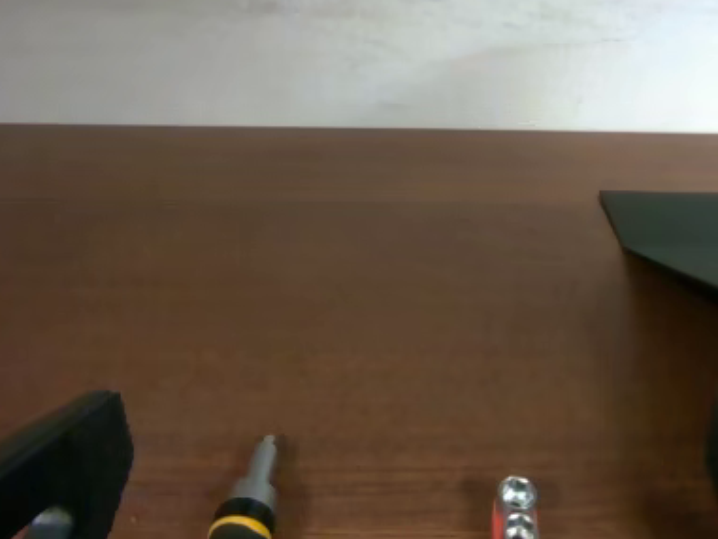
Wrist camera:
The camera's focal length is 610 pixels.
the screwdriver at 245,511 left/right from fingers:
6.9 centimeters left.
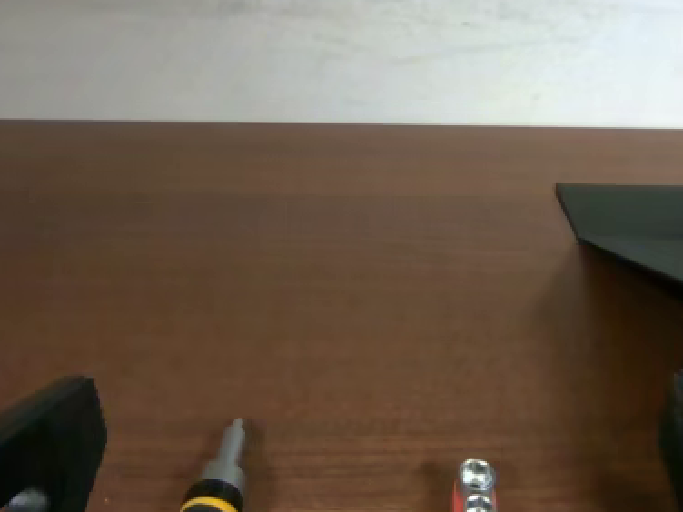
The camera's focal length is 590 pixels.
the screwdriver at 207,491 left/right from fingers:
7.2 centimeters left.
